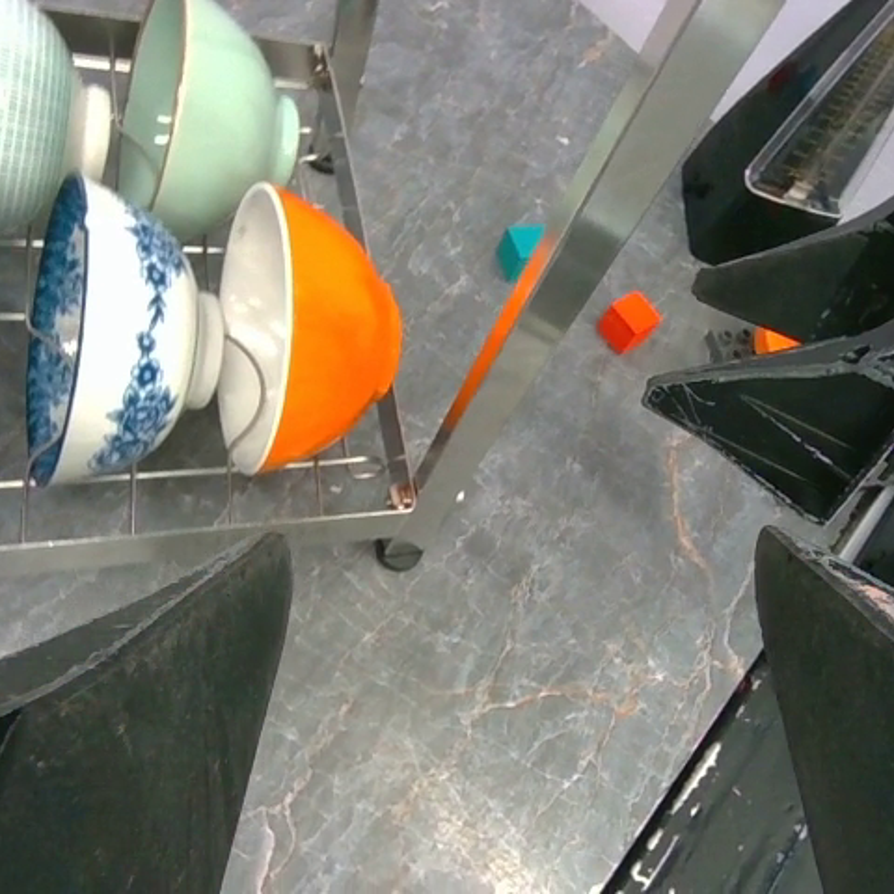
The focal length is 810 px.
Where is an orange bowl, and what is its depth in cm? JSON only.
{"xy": [311, 317], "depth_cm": 28.6}
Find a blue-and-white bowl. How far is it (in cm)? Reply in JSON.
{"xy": [125, 325], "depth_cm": 26.7}
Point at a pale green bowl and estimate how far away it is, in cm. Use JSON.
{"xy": [207, 112], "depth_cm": 32.6}
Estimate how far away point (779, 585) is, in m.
0.133
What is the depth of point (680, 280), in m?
0.569
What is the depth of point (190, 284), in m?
0.296
